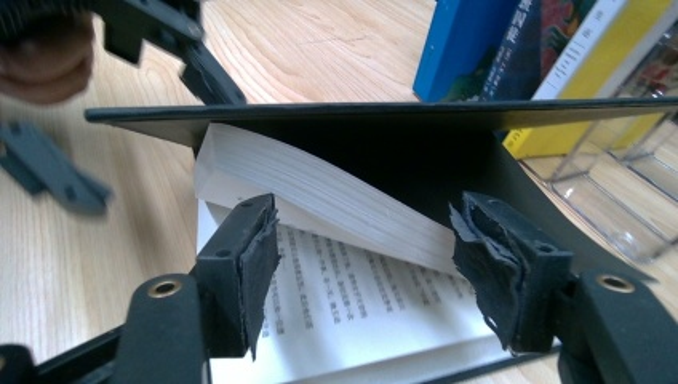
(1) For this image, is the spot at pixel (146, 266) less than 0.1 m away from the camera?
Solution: No
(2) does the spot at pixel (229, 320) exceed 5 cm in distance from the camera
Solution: Yes
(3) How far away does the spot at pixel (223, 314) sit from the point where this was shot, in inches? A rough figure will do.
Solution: 3 in
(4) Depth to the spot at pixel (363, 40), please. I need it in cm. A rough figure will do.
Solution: 43 cm
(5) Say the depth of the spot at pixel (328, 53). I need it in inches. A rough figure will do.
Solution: 15 in
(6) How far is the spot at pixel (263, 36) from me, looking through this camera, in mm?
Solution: 401 mm
